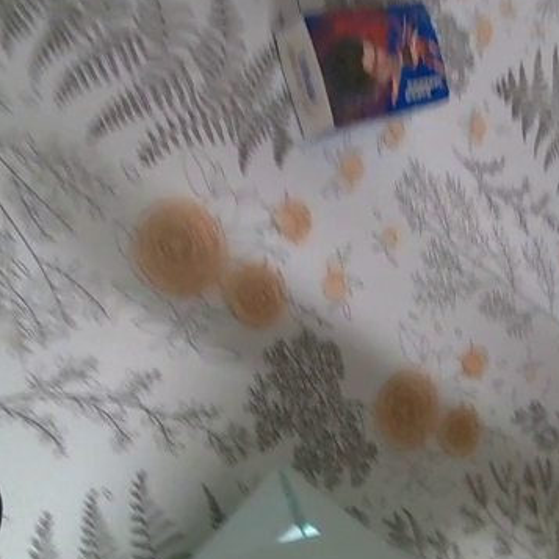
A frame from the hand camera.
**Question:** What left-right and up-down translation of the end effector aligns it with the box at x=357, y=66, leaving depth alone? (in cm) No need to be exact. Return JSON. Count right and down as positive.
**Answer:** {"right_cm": 3, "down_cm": -3}

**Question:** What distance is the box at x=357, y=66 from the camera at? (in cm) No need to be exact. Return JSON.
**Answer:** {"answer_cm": 27}

